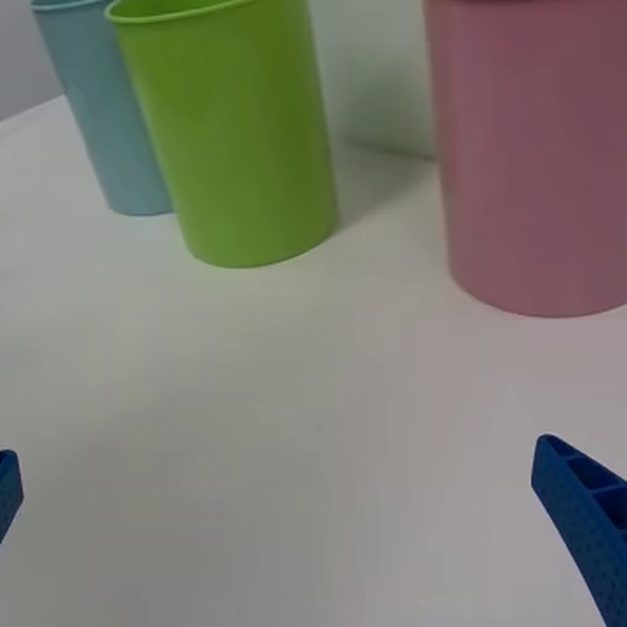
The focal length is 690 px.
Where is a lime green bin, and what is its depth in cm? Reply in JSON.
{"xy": [229, 93], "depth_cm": 51.5}
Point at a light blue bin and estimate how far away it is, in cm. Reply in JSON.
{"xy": [87, 58], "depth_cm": 63.2}
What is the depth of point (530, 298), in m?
0.474
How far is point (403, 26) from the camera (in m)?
0.648
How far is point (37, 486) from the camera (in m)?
0.435
